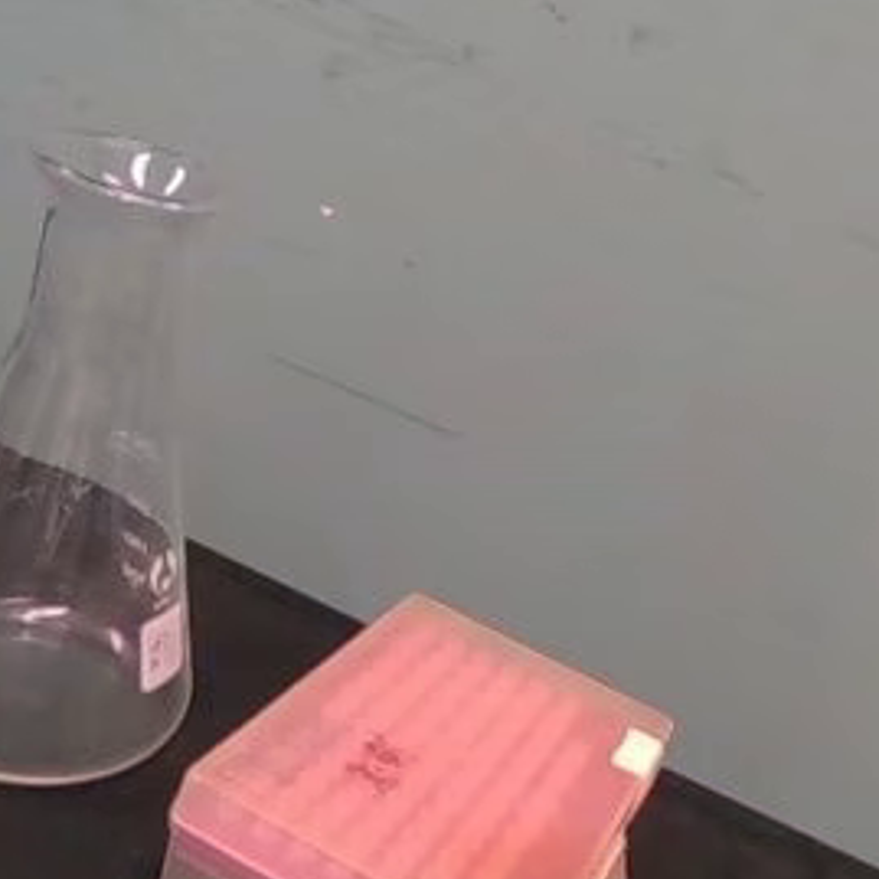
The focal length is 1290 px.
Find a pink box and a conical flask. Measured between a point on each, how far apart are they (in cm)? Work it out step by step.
Pink box: at (400, 838), depth ≈ 26.9 cm
Conical flask: at (24, 658), depth ≈ 30.7 cm
Gap across the image ≈ 9.9 cm
Depth gap = 30.7 - 26.9 = 3.8 cm
Distance = sqrt(gap across the image^2 + depth gap^2) = sqrt(9.9^2 + 3.8^2) = 10.6 cm
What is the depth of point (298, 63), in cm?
63.9
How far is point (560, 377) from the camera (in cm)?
64.5
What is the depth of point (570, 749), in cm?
31.6
